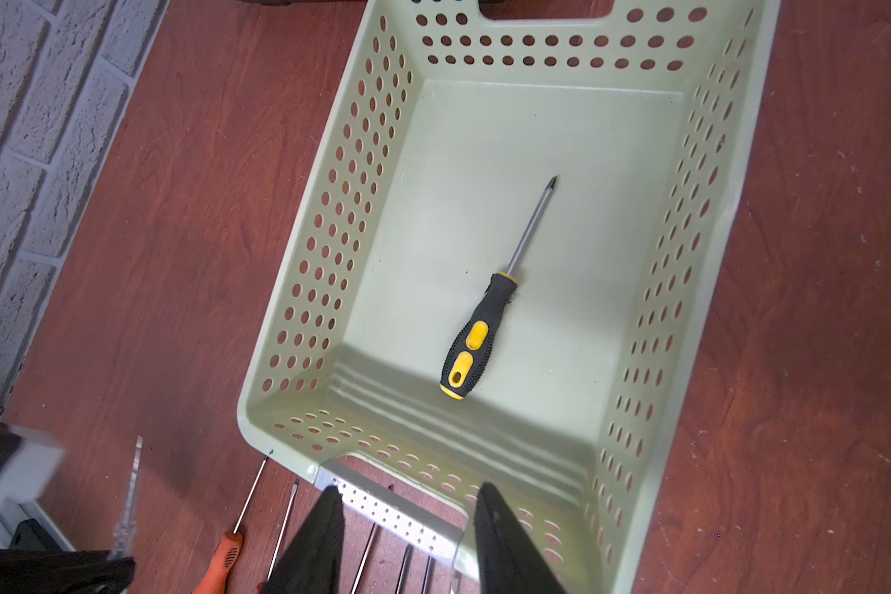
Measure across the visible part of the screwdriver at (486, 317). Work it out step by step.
Actual size ≈ 15.8 cm
Edge pixels: (450, 395), (552, 177)
Apparent size = √((552 − 450)² + (395 − 177)²) = 241 px
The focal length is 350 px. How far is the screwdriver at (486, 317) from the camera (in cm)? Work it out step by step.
Distance from the camera = focal length × actual size / apparent size = 350 × 15.8 / 241 = 22.9 cm
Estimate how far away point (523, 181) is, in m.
0.26
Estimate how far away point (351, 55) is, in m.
0.22
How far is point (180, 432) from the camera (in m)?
0.33
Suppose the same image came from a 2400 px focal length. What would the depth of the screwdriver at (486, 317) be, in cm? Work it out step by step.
Distance from the camera = focal length × actual size / apparent size = 2400 × 15.8 / 241 = 157.3 cm
